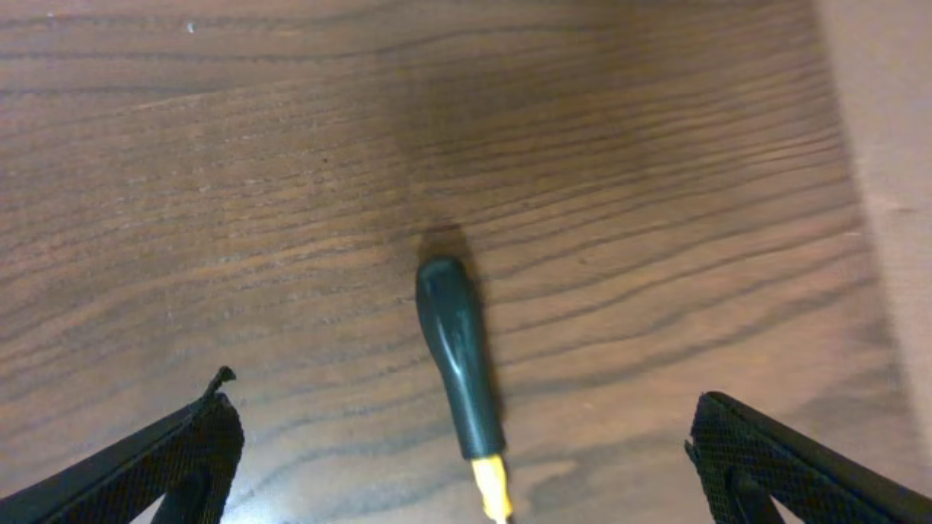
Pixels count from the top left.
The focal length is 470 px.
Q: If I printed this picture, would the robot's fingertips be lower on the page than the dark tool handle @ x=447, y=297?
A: Yes.
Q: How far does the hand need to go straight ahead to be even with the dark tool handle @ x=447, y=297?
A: Still 78 mm.
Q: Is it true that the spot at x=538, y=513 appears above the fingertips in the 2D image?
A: No.
